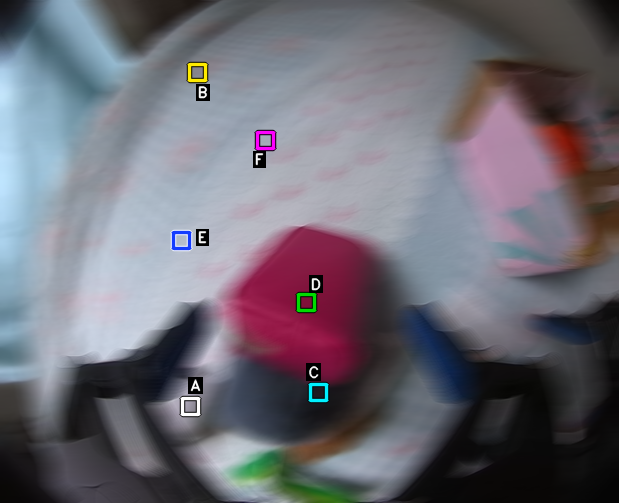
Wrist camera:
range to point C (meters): 0.108
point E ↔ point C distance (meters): 0.181
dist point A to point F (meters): 0.260
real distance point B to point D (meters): 0.347
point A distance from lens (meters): 0.148
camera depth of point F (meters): 0.220
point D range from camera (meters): 0.105
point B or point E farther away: point B
